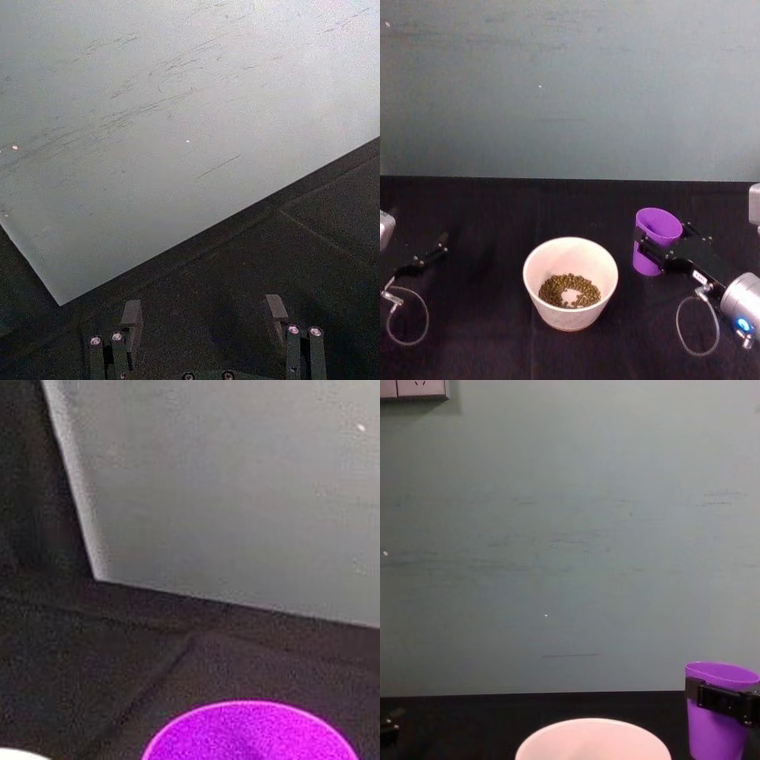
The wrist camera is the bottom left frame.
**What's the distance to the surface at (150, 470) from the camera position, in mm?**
872 mm.

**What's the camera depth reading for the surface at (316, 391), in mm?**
691 mm.

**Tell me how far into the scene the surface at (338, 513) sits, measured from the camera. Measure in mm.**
748 mm.

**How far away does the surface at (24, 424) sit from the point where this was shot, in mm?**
862 mm.

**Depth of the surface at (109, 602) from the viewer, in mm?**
533 mm.

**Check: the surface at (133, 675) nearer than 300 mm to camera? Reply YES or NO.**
NO.

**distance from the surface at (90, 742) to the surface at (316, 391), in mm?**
457 mm.

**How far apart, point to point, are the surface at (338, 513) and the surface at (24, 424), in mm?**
421 mm.

